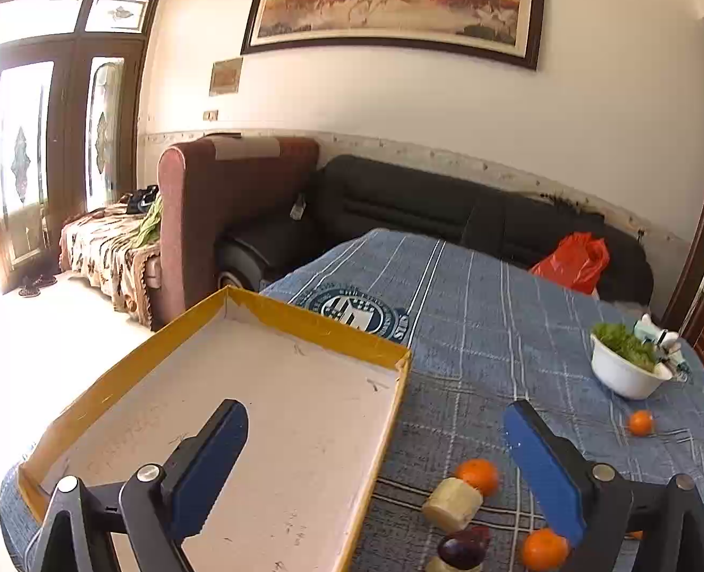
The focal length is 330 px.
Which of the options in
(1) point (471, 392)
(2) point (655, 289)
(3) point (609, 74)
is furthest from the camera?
(2) point (655, 289)

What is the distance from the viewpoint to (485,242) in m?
1.417

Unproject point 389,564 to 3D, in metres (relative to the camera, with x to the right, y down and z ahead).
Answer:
(0.021, 0.186, 0.160)

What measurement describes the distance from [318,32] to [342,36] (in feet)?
0.591

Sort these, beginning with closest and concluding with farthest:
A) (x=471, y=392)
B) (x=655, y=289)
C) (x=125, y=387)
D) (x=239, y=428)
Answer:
(x=239, y=428) → (x=125, y=387) → (x=471, y=392) → (x=655, y=289)

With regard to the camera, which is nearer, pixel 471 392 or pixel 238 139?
pixel 471 392

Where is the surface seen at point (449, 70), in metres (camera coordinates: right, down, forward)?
(0.493, -1.174, 1.435)

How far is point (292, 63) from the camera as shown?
68.80 inches

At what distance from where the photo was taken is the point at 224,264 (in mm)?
1384

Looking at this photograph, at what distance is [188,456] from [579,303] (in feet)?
2.388

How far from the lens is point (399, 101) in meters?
1.614

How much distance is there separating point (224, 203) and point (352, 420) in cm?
127.9

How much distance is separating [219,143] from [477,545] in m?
1.434

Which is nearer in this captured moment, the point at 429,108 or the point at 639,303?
the point at 639,303

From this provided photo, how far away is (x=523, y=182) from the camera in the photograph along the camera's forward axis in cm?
150.2

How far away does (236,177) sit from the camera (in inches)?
52.24

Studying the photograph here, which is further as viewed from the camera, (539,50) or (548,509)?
(539,50)

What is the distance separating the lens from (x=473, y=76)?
139.9cm

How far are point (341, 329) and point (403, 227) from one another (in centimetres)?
130.1

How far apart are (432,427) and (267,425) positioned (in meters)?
0.151

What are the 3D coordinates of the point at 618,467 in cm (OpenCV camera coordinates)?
(28.4, 19.1, 22.3)

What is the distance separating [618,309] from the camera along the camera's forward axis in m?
0.589

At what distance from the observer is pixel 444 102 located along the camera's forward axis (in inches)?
59.89
